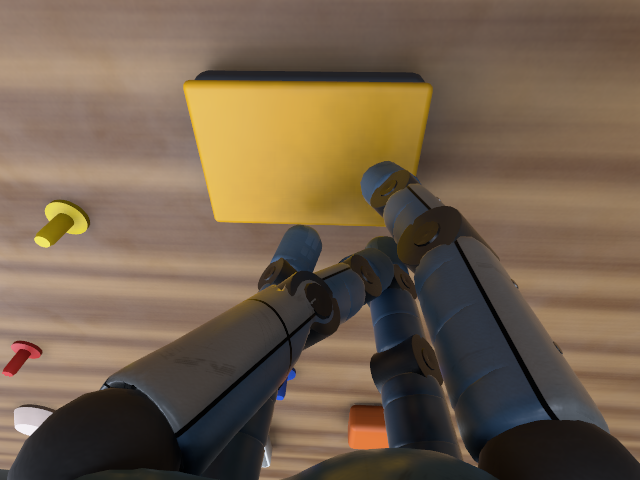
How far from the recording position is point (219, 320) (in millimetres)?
66

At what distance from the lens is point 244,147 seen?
152mm

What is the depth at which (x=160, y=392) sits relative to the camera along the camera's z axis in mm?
47

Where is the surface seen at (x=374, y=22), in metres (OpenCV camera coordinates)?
(0.022, -0.089, 0.140)

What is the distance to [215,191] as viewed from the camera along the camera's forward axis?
0.549ft

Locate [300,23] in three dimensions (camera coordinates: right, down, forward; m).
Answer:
(-0.008, -0.089, 0.142)

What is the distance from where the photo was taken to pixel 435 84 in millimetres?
154

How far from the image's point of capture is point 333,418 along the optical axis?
1.223ft

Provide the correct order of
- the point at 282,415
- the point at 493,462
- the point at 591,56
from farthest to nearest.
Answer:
the point at 282,415 → the point at 591,56 → the point at 493,462

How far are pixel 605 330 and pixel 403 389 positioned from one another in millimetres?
243

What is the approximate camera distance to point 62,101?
0.167 m

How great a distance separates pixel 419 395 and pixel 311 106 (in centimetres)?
11.2

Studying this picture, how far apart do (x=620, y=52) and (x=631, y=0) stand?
19mm

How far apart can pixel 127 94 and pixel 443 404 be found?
0.184 metres

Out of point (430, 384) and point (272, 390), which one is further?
point (430, 384)

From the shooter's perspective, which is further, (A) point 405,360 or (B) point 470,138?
(B) point 470,138

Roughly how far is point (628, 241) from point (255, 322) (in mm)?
239

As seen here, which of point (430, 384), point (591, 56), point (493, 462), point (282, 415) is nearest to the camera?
point (493, 462)

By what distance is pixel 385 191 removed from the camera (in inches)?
4.36

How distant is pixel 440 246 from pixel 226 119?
109 millimetres

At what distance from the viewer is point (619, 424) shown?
350mm

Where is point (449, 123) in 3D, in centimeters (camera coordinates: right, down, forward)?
(6.2, -5.6, 16.5)

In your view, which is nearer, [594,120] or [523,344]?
[523,344]
